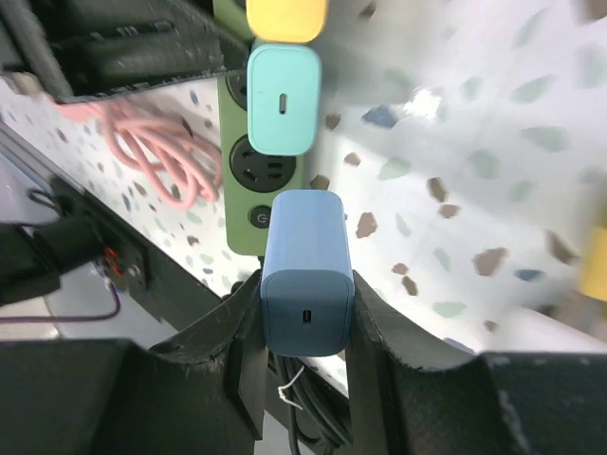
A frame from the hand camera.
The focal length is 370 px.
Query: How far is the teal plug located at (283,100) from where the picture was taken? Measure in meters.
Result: About 0.15 m.
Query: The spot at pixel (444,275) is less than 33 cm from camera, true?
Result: Yes.
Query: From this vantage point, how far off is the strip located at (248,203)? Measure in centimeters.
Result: About 22 cm.
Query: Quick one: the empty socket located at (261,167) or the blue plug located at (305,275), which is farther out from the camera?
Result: The empty socket.
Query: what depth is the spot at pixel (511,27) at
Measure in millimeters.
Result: About 146 mm.
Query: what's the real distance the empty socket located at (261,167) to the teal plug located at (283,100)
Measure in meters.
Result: About 0.07 m.
